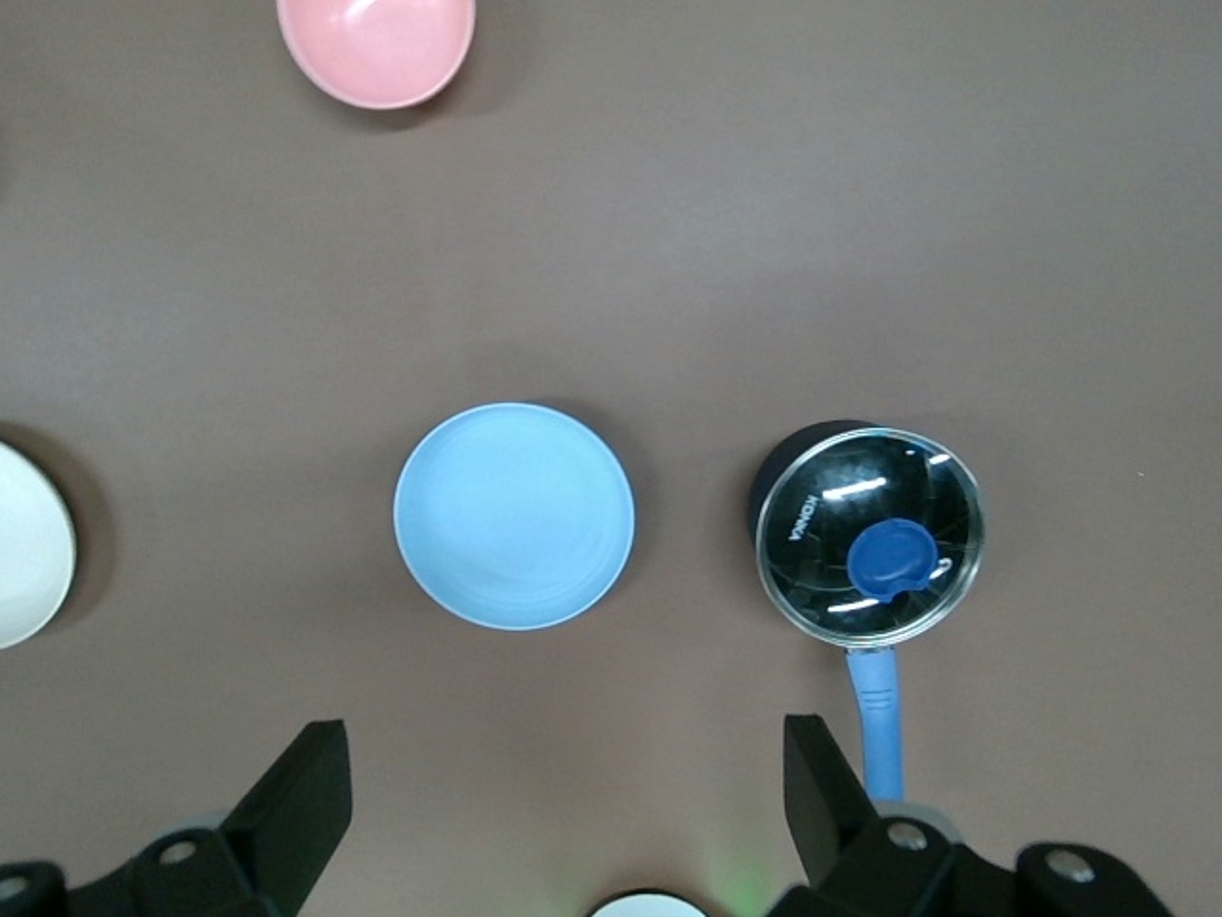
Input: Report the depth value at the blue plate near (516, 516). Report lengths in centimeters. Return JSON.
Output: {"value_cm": 63.8}
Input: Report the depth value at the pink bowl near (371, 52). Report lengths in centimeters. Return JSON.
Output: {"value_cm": 56.9}
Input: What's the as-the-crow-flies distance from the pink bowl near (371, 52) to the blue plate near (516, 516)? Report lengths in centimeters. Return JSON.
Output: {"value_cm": 38.6}
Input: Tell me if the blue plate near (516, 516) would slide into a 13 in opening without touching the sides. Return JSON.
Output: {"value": true}
